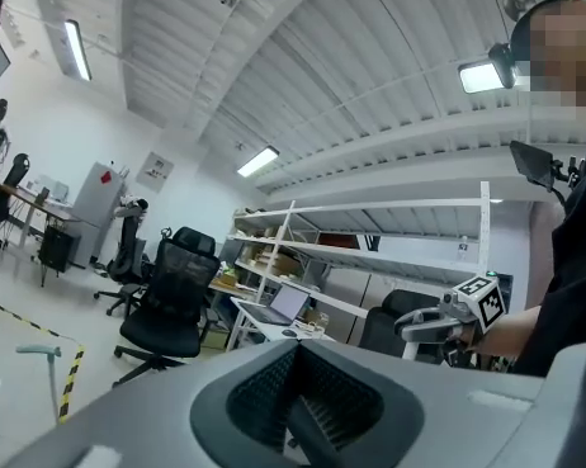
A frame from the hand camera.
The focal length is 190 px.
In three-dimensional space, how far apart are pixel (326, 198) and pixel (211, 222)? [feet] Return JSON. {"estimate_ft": 7.3}
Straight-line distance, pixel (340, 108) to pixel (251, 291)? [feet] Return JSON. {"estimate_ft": 7.8}
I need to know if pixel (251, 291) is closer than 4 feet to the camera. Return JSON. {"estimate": false}
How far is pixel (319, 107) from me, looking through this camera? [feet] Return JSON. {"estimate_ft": 6.6}
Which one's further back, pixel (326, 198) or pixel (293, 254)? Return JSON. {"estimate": "pixel (326, 198)"}
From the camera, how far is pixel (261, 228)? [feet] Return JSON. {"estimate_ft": 12.3}
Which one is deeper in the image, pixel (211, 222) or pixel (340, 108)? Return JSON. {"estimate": "pixel (211, 222)"}
